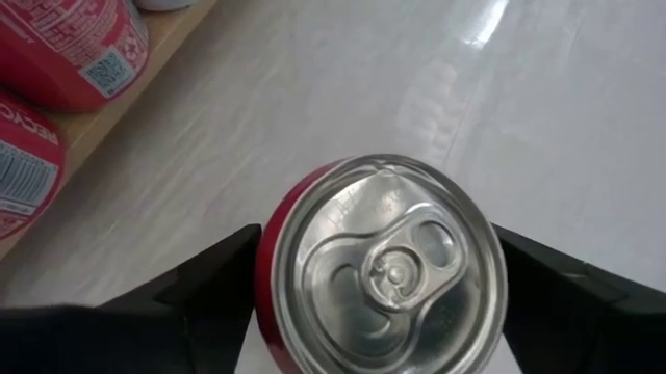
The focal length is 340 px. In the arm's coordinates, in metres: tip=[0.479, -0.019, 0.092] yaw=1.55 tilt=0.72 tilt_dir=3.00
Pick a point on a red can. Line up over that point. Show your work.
Red can: at (73, 41)
Going straight down, the gripper lands at: (364, 244)
Gap right in the picture ≈ -0.102 m
Gap up in the picture ≈ 0.070 m
Picture right, in the arm's axes = (cos(yaw), sin(yaw)) = (cos(1.55), sin(1.55)) = (0.021, 1.000)
Picture up, in the arm's axes = (-sin(yaw), cos(yaw)) = (-1.000, 0.021)
Move = gap right · picture right + gap up · picture up = -0.102 · (0.021, 1.000) + 0.070 · (-1.000, 0.021) = (-0.072, -0.101) m
Goal = tip + move = (0.479, -0.019) + (-0.072, -0.101) = (0.407, -0.120) m
Distance to move = √((-0.072)² + (-0.101)²) = 0.124 m
Lined up before the move (within 0.02 m)? 0.124 ≥ 0.02, so no
